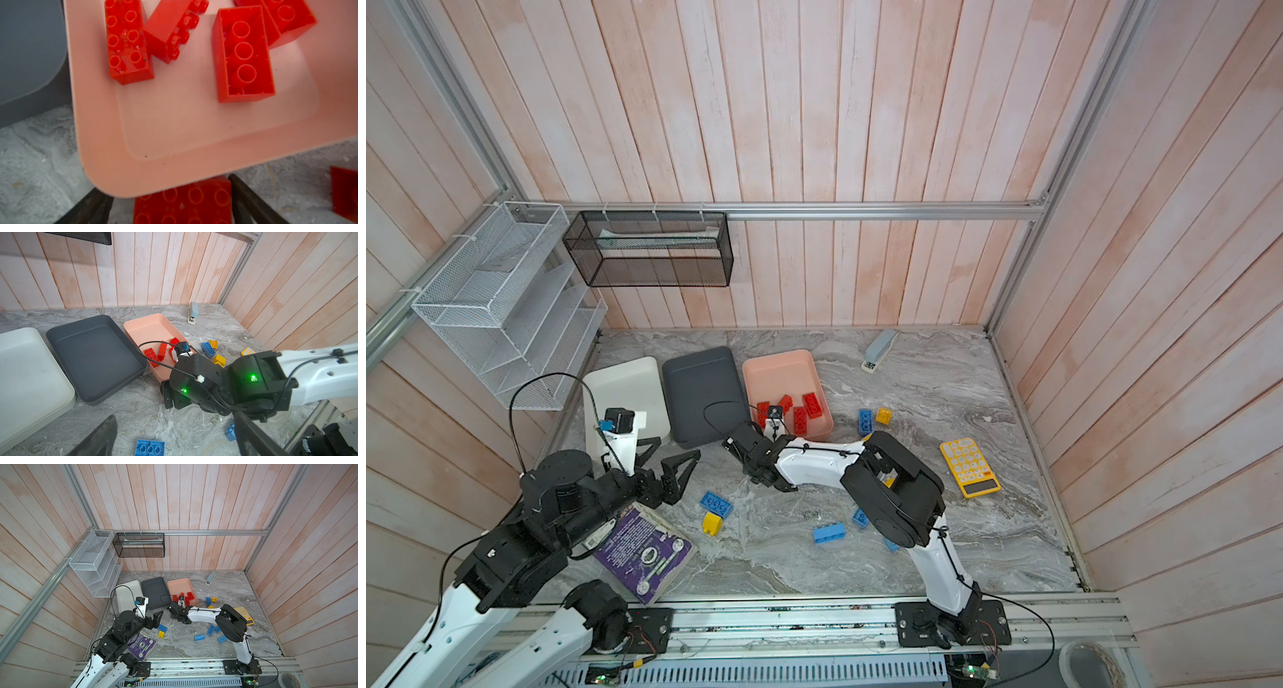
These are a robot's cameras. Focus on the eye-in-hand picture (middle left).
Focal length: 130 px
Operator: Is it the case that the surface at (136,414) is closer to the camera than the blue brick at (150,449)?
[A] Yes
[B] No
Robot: [B] No
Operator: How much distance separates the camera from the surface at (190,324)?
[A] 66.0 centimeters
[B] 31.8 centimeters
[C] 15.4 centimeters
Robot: [A] 66.0 centimeters
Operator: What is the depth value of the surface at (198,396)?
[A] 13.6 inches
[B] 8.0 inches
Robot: [B] 8.0 inches
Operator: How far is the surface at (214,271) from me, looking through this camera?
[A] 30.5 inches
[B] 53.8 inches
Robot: [A] 30.5 inches
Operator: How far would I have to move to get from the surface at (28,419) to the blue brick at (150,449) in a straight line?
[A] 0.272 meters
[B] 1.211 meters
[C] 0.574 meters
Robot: [A] 0.272 meters
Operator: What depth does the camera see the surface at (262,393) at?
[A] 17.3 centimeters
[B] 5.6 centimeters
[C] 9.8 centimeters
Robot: [A] 17.3 centimeters
